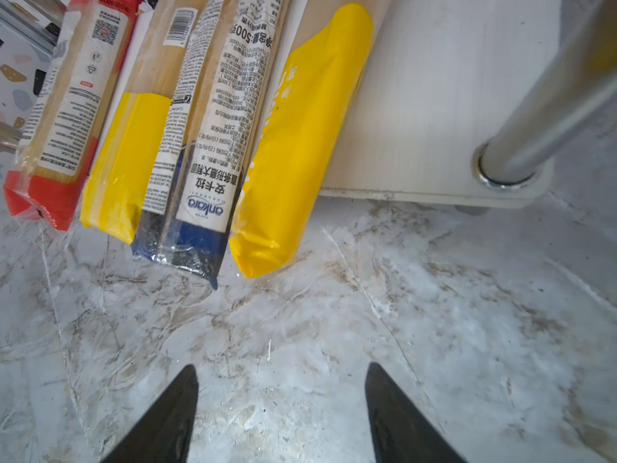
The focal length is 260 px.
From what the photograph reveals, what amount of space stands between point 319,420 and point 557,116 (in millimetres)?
231

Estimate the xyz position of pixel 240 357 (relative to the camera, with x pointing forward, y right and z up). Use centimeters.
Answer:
(24.7, -6.7, -11.4)

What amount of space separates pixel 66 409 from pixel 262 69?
0.44m

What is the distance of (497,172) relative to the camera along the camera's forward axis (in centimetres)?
14.7

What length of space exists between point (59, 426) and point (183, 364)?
213mm

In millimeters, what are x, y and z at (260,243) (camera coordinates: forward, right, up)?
(129, -25, -6)

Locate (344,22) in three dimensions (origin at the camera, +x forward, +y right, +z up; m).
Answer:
(0.143, 0.019, 0.107)

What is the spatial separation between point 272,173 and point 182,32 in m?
0.19

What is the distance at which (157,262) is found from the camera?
0.19m

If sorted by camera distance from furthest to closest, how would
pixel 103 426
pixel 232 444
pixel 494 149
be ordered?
pixel 103 426, pixel 232 444, pixel 494 149

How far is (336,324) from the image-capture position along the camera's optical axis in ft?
0.75

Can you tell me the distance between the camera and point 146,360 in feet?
0.91

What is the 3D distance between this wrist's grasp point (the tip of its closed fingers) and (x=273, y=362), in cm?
15.7

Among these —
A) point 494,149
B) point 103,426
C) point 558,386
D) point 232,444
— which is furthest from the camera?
point 103,426

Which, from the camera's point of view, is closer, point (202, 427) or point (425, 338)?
point (425, 338)

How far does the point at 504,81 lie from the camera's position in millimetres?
163

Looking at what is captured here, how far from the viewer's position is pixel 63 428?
0.974ft

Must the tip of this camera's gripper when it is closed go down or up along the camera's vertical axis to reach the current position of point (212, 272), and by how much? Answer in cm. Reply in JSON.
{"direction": "up", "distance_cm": 2.0}

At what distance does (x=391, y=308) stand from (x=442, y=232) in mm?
69

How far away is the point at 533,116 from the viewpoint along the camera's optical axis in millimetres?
109

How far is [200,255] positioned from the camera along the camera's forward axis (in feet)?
0.60

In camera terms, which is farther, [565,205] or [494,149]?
[565,205]

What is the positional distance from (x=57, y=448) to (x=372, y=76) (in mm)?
515

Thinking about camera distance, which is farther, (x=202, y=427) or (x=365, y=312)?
(x=202, y=427)

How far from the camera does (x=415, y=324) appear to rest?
21.1cm

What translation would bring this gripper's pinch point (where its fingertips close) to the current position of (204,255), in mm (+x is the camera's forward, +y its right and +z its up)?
(91, -66, 33)

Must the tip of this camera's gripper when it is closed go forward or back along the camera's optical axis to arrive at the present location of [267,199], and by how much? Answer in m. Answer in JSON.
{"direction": "forward", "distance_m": 0.045}
